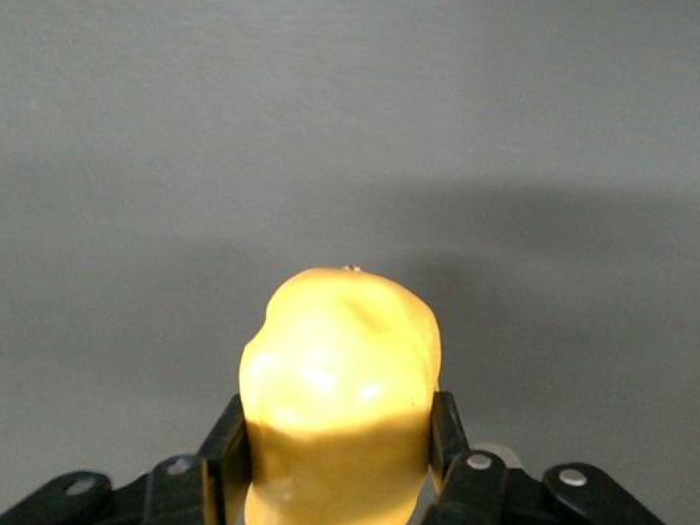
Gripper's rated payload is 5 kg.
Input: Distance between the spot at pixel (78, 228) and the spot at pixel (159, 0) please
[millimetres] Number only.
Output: 120
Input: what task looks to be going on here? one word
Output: Grasping
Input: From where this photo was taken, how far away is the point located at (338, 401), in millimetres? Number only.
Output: 130
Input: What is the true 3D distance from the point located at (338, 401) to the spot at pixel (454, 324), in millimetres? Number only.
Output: 141
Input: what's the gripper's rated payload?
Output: The gripper is rated for 5 kg.
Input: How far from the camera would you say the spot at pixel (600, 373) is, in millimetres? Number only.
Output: 257
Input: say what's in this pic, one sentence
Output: A glossy, lumpy yellow object, possibly a fruit or vegetable, is held between two black gripper fingers against a plain grey background.
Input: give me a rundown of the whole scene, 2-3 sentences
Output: A smooth, rounded yellow object sits between two black jointed gripper fingers at the bottom of the view. Its upper part is brightly lit and the lower part is in shadow. Behind it is a plain grey surface with soft shadows and nothing else on it.
